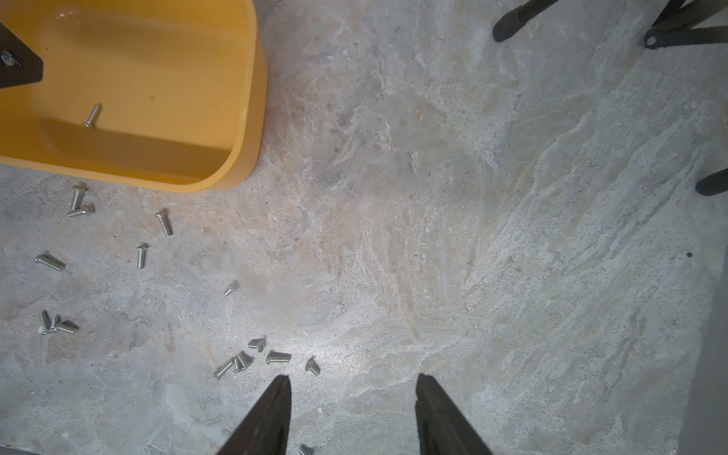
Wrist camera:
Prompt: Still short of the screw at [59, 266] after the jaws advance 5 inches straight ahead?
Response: Yes.

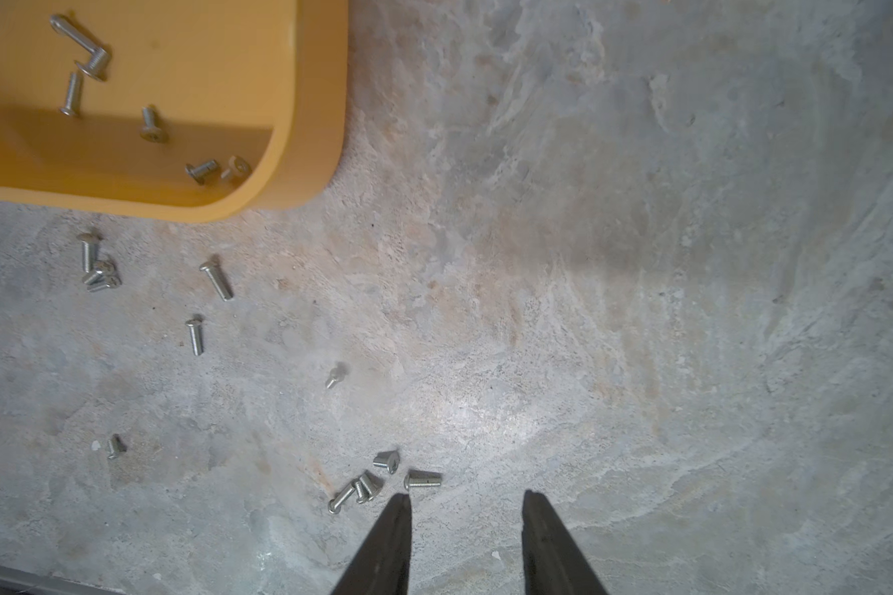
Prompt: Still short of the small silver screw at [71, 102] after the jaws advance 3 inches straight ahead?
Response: Yes.

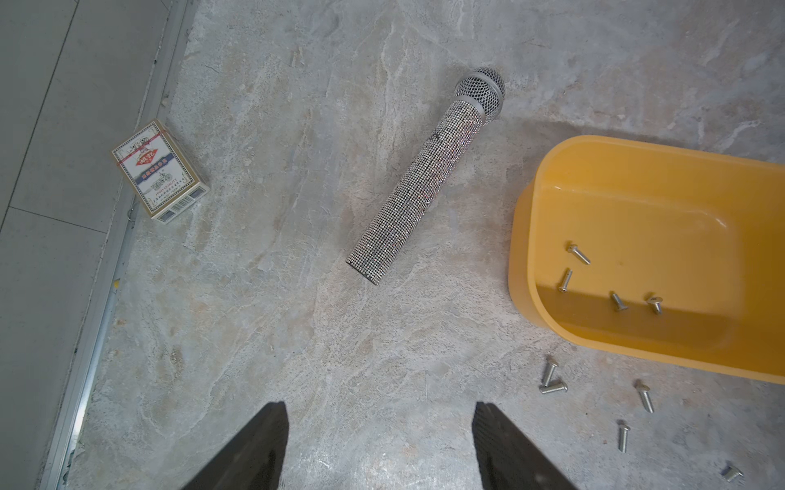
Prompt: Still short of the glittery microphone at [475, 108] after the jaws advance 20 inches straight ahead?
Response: No.

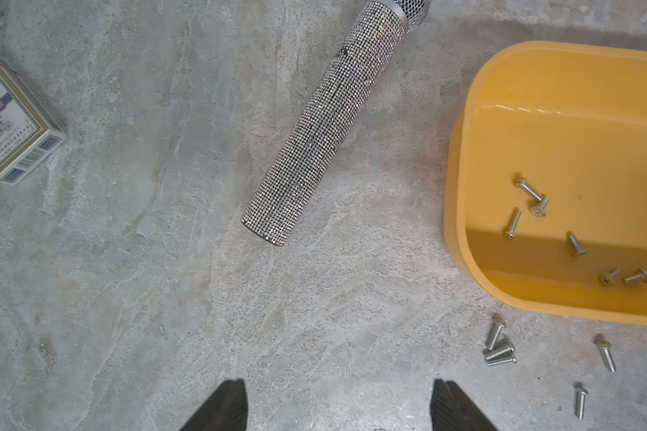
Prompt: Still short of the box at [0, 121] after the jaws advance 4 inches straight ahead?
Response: Yes.

